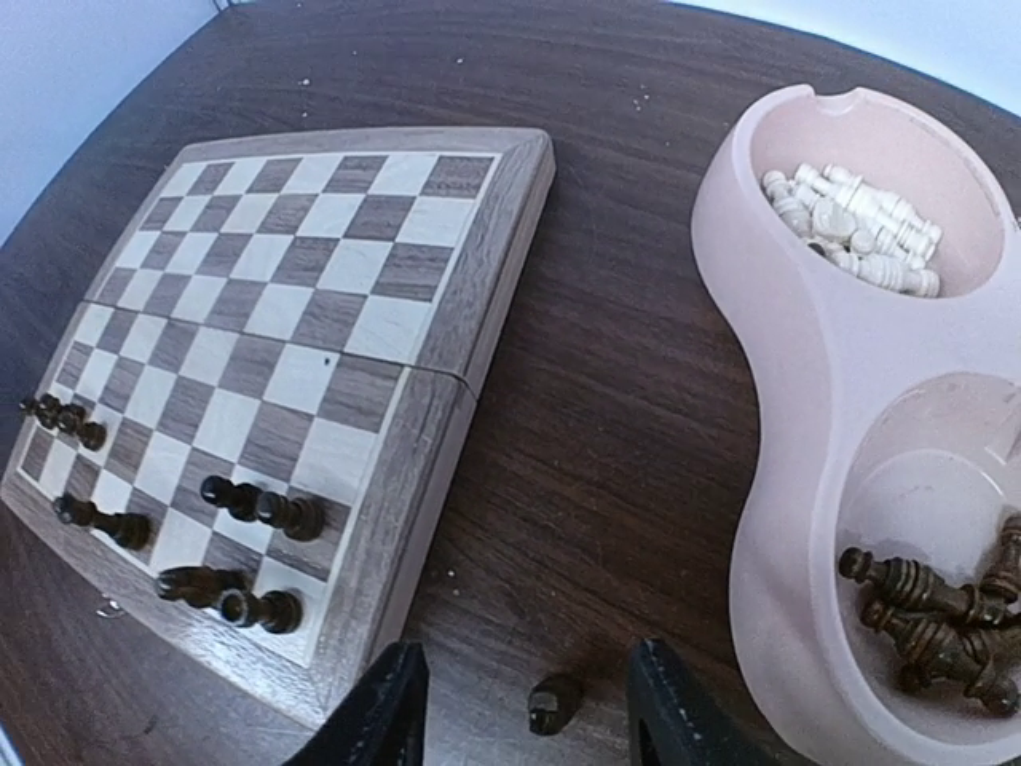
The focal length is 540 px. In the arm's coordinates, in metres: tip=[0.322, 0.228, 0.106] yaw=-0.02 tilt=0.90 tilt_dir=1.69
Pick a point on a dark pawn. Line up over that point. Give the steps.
Dark pawn: pixel (299, 517)
Spot straight below the gripper: (575, 653)
Error right in the picture ≈ -0.093 m
Error up in the picture ≈ 0.044 m
Picture right, in the arm's axes = (cos(yaw), sin(yaw)) = (cos(-0.02), sin(-0.02)) = (1.000, -0.020)
Picture up, in the arm's axes = (-sin(yaw), cos(yaw)) = (0.020, 1.000)
Move = error right × picture right + error up × picture up = -0.093 × (1.000, -0.020) + 0.044 × (0.020, 1.000) = (-0.092, 0.046) m
Goal = tip + move = (0.322, 0.228) + (-0.092, 0.046) = (0.230, 0.274) m
Length of the move = √((-0.092)² + 0.046²) = 0.103 m
Already lined up (within 0.02 m)? 0.103 ≥ 0.02, so no
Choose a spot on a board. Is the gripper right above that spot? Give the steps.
Board: pixel (284, 331)
Spot straight below the gripper: (575, 653)
Error right in the picture ≈ -0.122 m
Error up in the picture ≈ 0.132 m
Picture right, in the arm's axes = (cos(yaw), sin(yaw)) = (cos(-0.02), sin(-0.02)) = (1.000, -0.020)
Picture up, in the arm's axes = (-sin(yaw), cos(yaw)) = (0.020, 1.000)
Move = error right × picture right + error up × picture up = -0.122 × (1.000, -0.020) + 0.132 × (0.020, 1.000) = (-0.119, 0.134) m
Goal = tip + move = (0.322, 0.228) + (-0.119, 0.134) = (0.203, 0.362) m
Length of the move = √((-0.119)² + 0.134²) = 0.179 m
Lined up (within 0.02 m)? 0.179 ≥ 0.02, so no
